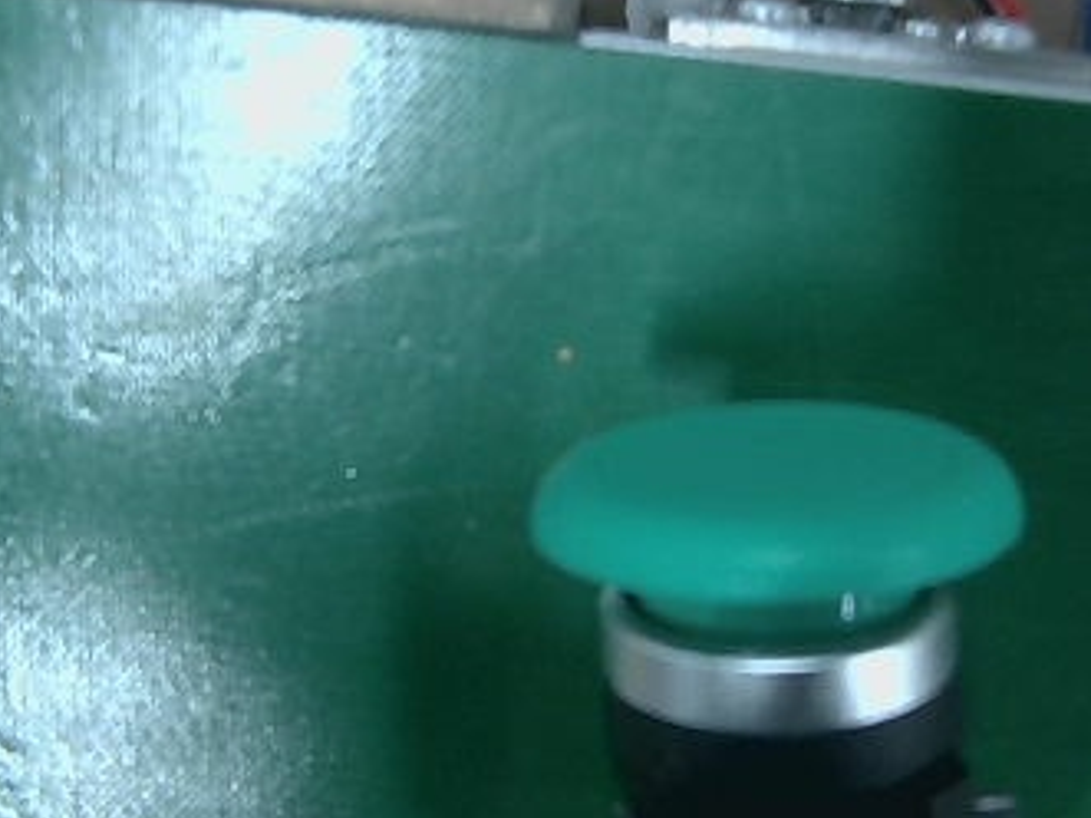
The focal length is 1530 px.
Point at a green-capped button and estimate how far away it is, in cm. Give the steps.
Pixel: (759, 519)
Opposite edges: (532, 521), (1023, 521)
Size in pixels = 1023 - 532 = 491 px
True size ~ 4.3 cm
Distance = focal length * true size / size in pixels = 1530 * 4.3 / 491 = 13.4 cm
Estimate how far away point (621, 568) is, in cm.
12.9
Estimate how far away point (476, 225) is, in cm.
15.2
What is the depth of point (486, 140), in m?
0.149
